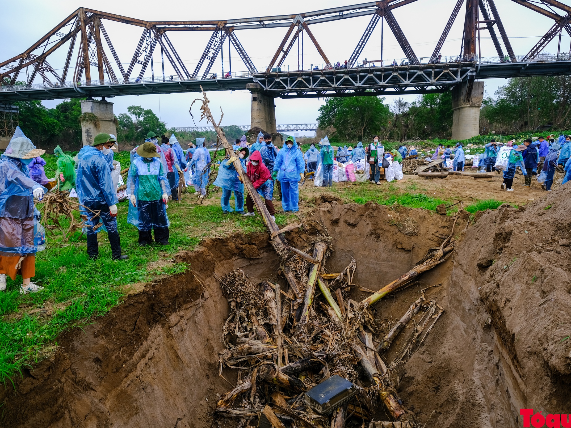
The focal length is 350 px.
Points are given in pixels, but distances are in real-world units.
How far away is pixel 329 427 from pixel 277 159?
6362 millimetres

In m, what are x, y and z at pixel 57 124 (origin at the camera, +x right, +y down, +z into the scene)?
(-27.19, -10.65, 40.46)

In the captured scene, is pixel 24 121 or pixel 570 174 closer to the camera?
pixel 570 174

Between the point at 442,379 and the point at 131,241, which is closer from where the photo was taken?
the point at 442,379

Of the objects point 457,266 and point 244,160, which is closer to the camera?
point 457,266

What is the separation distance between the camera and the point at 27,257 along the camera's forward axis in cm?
409

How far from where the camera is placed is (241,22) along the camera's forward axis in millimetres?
38822

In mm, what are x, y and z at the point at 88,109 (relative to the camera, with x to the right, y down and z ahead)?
(-20349, -10762, 35316)

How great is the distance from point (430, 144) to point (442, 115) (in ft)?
46.2

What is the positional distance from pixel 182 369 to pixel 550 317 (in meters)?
4.06

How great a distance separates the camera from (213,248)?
20.9ft

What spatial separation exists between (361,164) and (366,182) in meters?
1.76

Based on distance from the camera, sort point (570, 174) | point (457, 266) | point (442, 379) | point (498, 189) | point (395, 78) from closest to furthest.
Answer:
1. point (442, 379)
2. point (457, 266)
3. point (570, 174)
4. point (498, 189)
5. point (395, 78)

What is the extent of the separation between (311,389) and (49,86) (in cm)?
4416

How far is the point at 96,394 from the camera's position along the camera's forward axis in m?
3.35

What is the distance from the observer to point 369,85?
30.6 meters

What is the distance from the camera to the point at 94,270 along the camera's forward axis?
15.6ft

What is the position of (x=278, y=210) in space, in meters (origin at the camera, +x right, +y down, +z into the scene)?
(-0.18, -0.09, 9.28)

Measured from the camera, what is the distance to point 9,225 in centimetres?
394

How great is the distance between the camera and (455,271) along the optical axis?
6.09 metres

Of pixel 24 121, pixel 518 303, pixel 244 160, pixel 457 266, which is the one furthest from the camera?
pixel 24 121

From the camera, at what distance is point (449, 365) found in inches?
184

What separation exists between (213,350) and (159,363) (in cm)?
122
